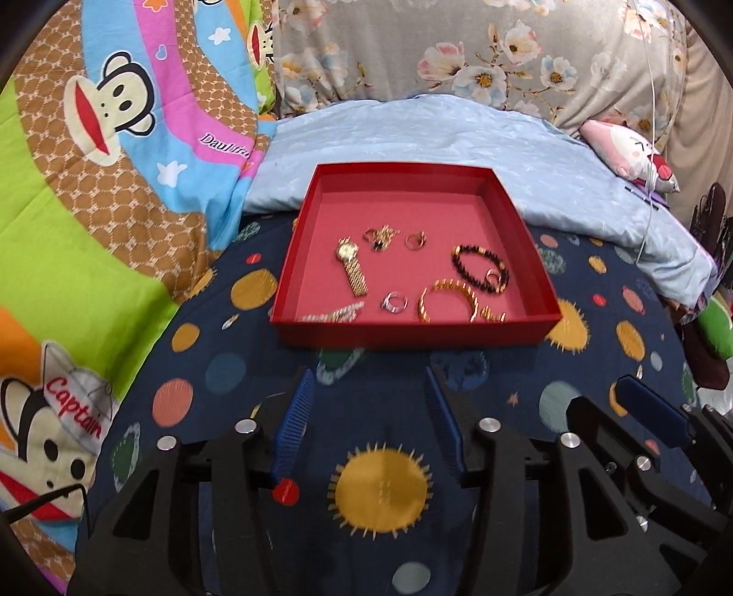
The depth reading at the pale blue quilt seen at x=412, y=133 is 62.9 centimetres.
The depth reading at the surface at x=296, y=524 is 13.9 centimetres.
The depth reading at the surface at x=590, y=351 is 21.8 centimetres.
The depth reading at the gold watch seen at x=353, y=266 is 29.2 centimetres.
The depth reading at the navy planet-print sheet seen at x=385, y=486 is 15.9 centimetres.
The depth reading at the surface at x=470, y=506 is 14.3 centimetres.
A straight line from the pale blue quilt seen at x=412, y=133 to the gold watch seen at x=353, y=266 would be 53.2 centimetres long.
